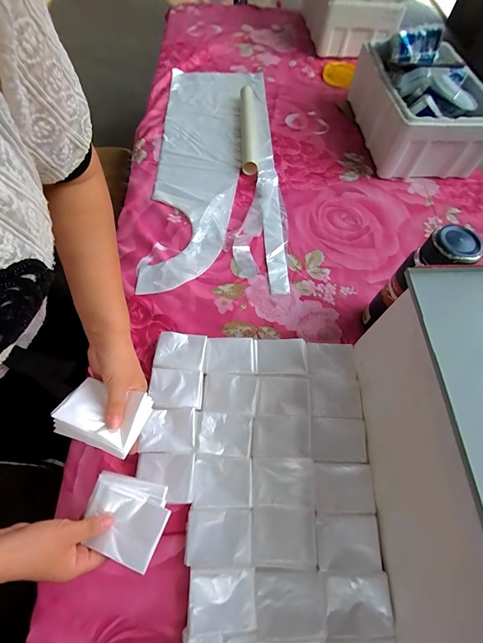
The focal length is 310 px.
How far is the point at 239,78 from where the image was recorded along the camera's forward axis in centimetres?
92.4

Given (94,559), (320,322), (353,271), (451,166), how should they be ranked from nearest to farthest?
1. (94,559)
2. (320,322)
3. (353,271)
4. (451,166)

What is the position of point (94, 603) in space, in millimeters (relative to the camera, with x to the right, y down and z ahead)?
(-190, 365, 397)

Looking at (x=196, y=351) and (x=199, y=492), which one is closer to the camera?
(x=199, y=492)

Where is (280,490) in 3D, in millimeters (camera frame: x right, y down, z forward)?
(57, 244, 442)

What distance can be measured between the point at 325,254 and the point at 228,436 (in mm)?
444

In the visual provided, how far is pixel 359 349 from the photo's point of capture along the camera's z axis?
53.2cm

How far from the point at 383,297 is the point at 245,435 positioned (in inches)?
12.80

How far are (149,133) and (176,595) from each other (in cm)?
98.1

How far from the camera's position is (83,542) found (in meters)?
0.35

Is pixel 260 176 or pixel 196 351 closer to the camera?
pixel 196 351

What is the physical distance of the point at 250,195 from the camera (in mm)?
761

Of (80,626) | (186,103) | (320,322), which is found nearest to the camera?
(80,626)

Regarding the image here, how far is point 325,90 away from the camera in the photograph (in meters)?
0.85

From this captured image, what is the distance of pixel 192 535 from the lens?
41.8 centimetres

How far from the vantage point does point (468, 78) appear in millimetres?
534

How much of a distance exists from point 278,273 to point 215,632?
0.57m

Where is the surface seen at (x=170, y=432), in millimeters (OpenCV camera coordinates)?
(-110, 173, 477)

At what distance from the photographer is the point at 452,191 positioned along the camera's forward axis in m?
0.74

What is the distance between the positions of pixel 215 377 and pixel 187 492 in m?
0.17

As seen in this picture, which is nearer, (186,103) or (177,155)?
(177,155)

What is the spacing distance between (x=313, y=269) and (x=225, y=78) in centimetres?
70.5

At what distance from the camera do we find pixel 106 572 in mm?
413
